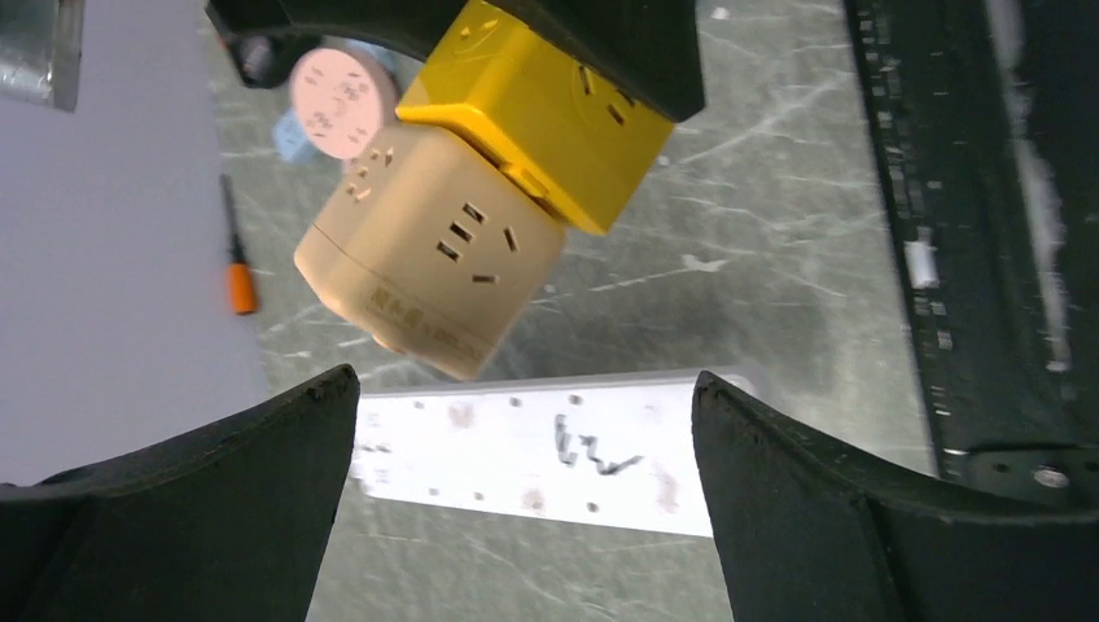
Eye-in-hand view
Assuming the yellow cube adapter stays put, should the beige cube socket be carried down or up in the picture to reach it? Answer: up
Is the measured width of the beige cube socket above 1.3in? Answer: Yes
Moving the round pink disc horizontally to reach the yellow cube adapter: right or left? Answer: right
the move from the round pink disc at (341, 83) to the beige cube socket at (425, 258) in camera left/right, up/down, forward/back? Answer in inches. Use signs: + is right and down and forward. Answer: +6.3, +7.9, -14.6
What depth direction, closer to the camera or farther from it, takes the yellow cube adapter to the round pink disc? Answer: farther
